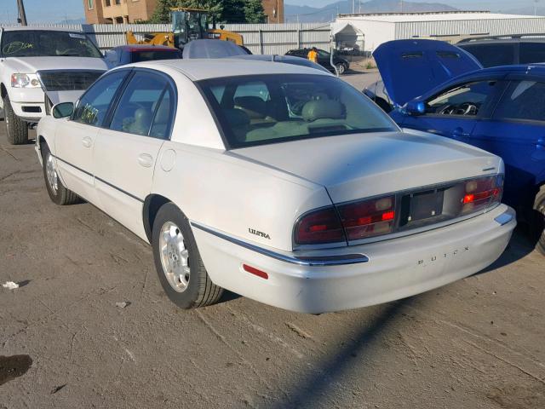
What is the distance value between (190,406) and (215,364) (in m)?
0.38

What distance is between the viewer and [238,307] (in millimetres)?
3713

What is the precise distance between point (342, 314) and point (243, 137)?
132 cm

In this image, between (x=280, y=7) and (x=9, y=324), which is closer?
(x=9, y=324)

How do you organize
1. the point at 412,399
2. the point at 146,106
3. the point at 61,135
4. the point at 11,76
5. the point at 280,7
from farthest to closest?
the point at 280,7, the point at 11,76, the point at 61,135, the point at 146,106, the point at 412,399

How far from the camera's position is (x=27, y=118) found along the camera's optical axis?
29.9 ft

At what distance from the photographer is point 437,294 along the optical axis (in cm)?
388

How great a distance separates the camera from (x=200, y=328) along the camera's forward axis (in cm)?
346

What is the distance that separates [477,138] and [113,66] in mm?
10817

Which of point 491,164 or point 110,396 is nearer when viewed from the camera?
point 110,396

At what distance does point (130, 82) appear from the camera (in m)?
4.38

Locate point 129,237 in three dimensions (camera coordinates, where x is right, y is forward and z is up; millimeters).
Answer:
(-1328, 5098, -305)

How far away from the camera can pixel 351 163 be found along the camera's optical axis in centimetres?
302

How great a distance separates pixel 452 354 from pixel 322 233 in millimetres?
1108

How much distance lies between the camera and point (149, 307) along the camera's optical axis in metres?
3.75

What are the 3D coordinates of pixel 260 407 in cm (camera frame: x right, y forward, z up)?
(-6, 271, -101)

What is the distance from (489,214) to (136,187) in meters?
2.36

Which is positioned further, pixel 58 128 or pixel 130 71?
pixel 58 128

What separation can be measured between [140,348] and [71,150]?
8.10 ft

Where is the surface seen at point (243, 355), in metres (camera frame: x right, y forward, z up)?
(-0.17, 3.16, -0.87)

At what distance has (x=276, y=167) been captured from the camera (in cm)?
296

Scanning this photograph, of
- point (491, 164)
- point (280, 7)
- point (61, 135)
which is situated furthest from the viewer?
point (280, 7)

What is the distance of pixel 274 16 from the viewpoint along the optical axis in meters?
54.0
